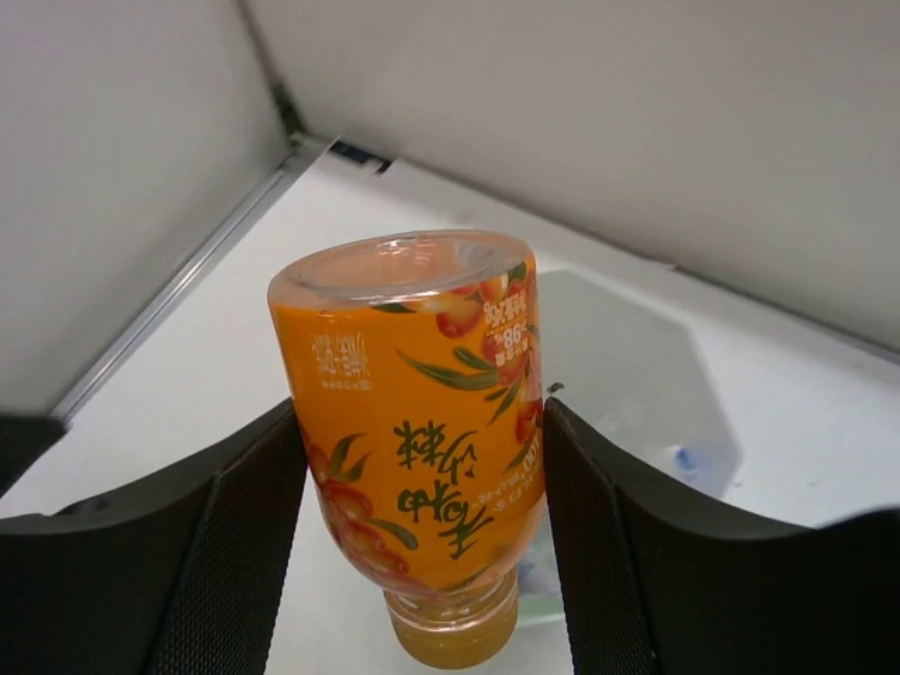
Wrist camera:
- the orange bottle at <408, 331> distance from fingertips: 2.1 inches
